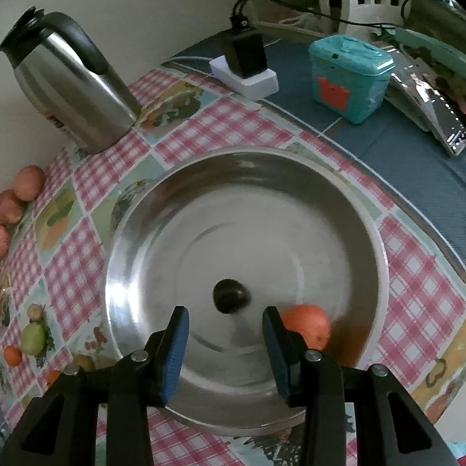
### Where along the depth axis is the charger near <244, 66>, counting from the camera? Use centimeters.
It's about 20 cm away.

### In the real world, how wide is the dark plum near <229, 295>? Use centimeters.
Maybe 3 cm.

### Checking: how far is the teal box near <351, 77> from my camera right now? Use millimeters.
145 mm, roughly.

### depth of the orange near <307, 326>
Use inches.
About 5 in from the camera.

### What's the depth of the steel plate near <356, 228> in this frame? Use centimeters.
Roughly 15 cm from the viewpoint.

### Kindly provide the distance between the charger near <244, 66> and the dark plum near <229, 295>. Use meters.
Best guess: 0.25 m.

